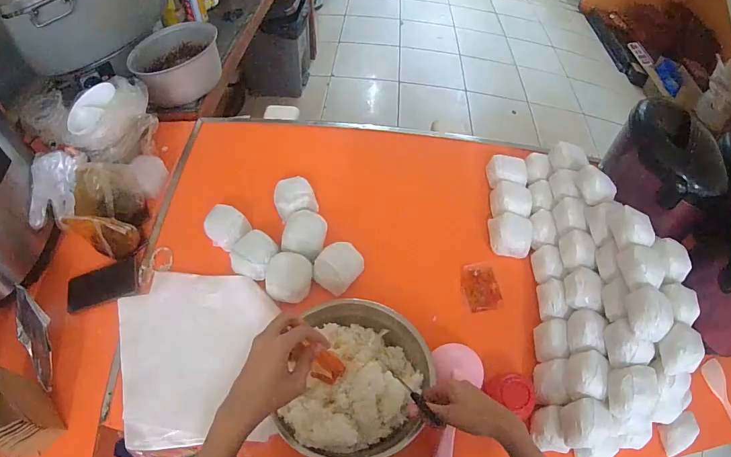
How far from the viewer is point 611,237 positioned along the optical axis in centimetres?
60.8

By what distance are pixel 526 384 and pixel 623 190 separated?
1.352ft

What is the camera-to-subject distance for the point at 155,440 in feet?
1.634

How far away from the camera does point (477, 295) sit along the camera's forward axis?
0.683 m

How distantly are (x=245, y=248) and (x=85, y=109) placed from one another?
1.442ft

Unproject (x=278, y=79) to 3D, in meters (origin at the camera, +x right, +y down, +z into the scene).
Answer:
(-0.428, -0.759, 1.963)

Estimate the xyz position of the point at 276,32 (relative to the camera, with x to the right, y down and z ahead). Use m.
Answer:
(-0.395, -0.919, 1.737)

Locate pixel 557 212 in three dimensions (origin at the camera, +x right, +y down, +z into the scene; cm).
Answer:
(36.2, -3.3, 72.0)

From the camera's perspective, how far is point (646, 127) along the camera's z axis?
650 millimetres

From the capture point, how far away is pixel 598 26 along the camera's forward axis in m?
2.808

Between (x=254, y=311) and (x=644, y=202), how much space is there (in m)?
0.721

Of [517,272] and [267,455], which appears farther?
[517,272]

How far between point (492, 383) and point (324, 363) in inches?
11.09

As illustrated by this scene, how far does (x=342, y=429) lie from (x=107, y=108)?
2.225ft

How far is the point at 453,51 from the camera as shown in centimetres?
243.7

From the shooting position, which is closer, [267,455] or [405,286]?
[267,455]

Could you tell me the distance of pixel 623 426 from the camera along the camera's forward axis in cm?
49.4

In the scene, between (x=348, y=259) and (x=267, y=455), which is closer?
(x=267, y=455)

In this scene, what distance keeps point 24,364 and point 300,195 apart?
2.046 ft

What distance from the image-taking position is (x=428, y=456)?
52.2cm

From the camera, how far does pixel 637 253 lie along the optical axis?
0.553 m
